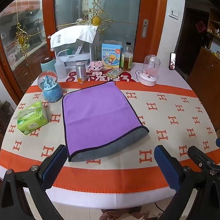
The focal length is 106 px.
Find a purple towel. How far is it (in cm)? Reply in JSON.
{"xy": [96, 118], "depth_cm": 41.1}
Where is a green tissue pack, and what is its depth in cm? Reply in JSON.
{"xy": [32, 118], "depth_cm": 32.9}
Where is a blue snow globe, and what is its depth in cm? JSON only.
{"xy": [50, 89], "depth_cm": 41.1}
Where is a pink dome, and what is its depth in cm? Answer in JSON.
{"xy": [150, 72], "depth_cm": 51.6}
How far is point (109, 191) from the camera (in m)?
0.258
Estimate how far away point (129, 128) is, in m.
0.388
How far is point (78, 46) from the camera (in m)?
0.532
